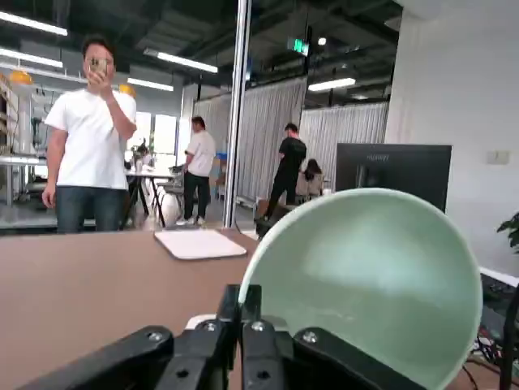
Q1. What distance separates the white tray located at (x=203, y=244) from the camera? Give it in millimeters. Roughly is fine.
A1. about 1059 millimetres

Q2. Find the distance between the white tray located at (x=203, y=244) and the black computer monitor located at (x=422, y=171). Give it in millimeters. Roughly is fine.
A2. about 722 millimetres

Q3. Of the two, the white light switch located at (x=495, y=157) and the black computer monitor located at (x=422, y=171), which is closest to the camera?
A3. the black computer monitor

